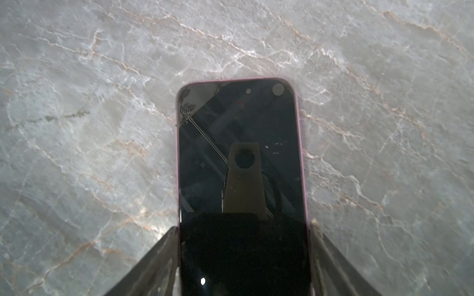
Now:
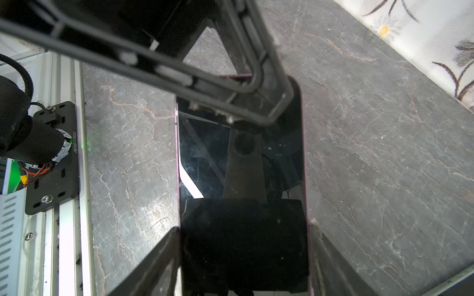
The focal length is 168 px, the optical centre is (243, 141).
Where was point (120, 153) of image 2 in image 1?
out of view
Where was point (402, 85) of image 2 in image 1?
out of view
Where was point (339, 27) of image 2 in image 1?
out of view
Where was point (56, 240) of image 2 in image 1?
out of view
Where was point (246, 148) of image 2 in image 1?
moved
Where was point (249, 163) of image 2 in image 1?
moved
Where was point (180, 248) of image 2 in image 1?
on the gripper
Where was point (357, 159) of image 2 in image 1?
out of view
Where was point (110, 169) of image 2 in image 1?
out of view
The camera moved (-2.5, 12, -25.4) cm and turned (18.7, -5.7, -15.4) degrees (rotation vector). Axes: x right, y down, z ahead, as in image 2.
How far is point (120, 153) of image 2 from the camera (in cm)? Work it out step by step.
Match in image 1: out of view, so can't triangulate
Estimated depth ≈ 30.8 cm
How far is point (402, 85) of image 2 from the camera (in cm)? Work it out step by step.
Match in image 1: out of view, so can't triangulate
Estimated depth ≈ 36.2 cm
